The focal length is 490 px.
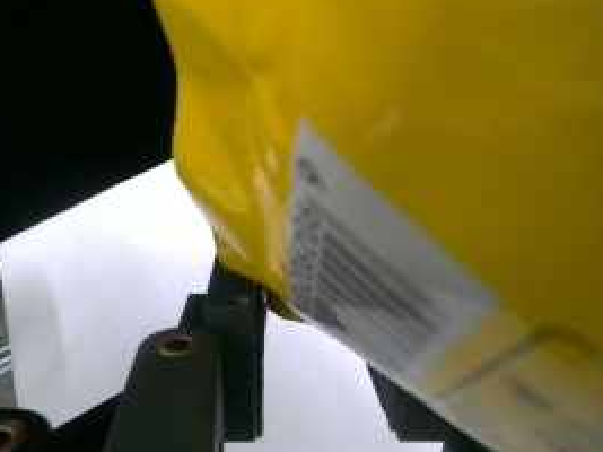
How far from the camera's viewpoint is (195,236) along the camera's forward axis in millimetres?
329

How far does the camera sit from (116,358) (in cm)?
26.7

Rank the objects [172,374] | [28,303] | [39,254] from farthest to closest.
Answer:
[39,254] > [28,303] > [172,374]

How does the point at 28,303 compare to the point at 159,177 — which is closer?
the point at 28,303

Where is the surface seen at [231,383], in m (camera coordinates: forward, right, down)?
(0.081, -0.012, 0.026)

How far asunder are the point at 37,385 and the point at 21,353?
0.030 metres

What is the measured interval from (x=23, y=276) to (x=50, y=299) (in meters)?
0.038

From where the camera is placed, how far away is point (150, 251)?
32.6 centimetres

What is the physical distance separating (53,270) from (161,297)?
0.095 meters

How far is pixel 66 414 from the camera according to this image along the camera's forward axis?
0.805 ft

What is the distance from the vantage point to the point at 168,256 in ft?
1.047

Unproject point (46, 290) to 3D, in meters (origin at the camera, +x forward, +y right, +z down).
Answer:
(0.316, -0.171, 0.043)

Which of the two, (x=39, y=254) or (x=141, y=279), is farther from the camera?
(x=39, y=254)

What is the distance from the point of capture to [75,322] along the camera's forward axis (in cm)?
29.2

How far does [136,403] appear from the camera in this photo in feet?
0.208

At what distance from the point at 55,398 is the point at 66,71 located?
597mm

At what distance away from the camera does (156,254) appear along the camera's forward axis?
0.322 metres

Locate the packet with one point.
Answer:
[493,143]
